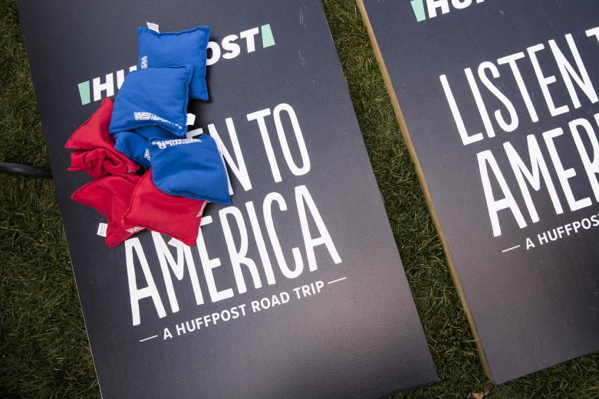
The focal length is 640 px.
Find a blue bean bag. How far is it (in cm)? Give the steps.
Location: (153, 100)
Endpoints: (110, 120), (191, 80)
Size in pixels = √((191 − 110)² + (120 − 80)²) = 90 px
Actual size ≈ 18.5 cm
Depth = focal length × actual size / size in pixels = 640 × 18.5 / 90 = 131.6 cm
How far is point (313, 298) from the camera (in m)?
1.325
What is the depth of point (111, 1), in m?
1.429
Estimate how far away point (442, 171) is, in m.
1.369
